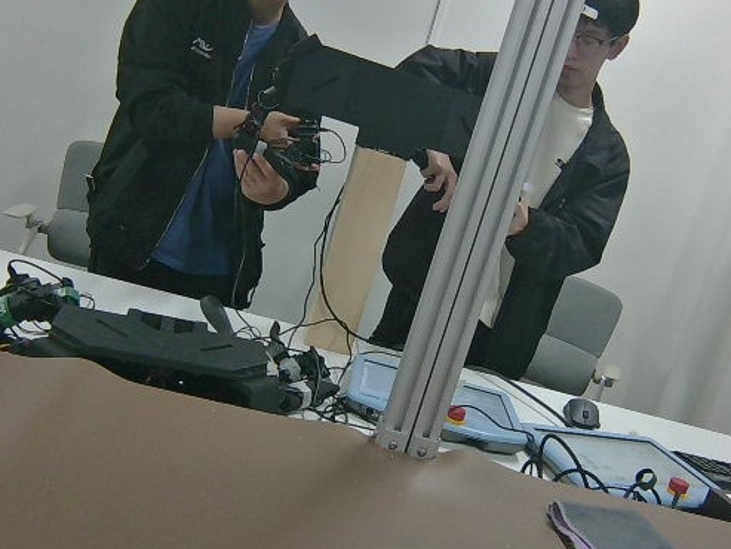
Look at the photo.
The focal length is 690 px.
- depth from camera for the spot at pixel (534, 328)
Answer in a sentence.
- It's roughly 1.52 m from the lens.
- I need to know which of the spot at pixel (237, 242) and the spot at pixel (675, 457) is farther from the camera. Answer in a sentence.
- The more distant is the spot at pixel (237, 242).
- Depth check: which is nearer the camera, the spot at pixel (673, 74) or the spot at pixel (237, 40)? Answer in a sentence.
- The closer one is the spot at pixel (237, 40).
- Is the spot at pixel (243, 138) less than 0.61 m from the camera? Yes or no?
- no
- If I drew a straight line from the spot at pixel (243, 138) to the spot at pixel (675, 457), how long would it be? Tell me briefly.
- Straight line: 1.07 m.
